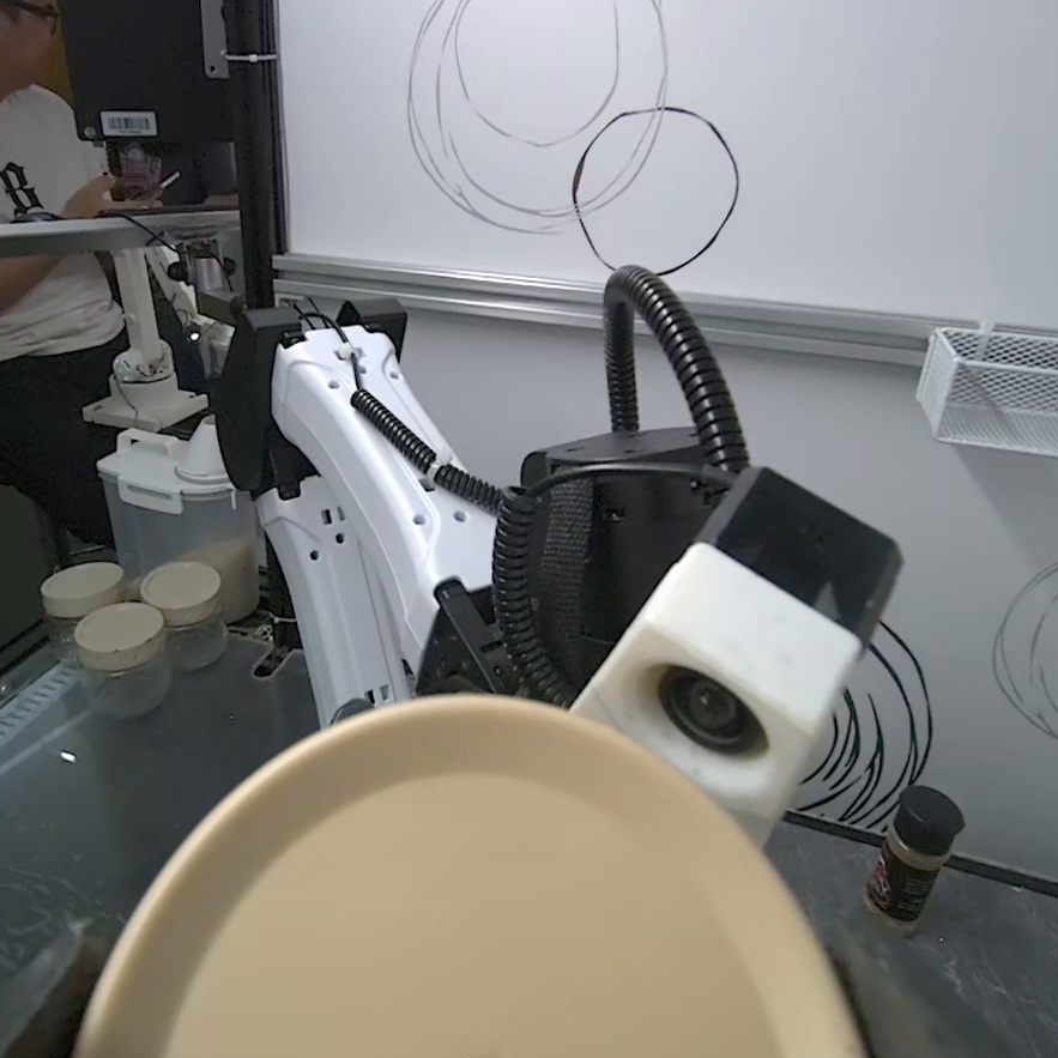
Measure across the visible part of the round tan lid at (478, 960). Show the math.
Physical size ≈ 6.8 cm
Opposite edges: (109, 960), (826, 960)
Size in pixels = 826 − 109 = 717 px
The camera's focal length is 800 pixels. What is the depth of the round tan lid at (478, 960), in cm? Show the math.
Distance from the camera = focal length × physical size / size in pixels = 800 × 6.8 / 717 = 7.6 cm
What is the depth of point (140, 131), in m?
0.81
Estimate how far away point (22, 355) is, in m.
1.59
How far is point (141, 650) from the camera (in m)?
0.75
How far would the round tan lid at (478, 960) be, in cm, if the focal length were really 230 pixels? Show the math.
Distance from the camera = focal length × physical size / size in pixels = 230 × 6.8 / 717 = 2.2 cm
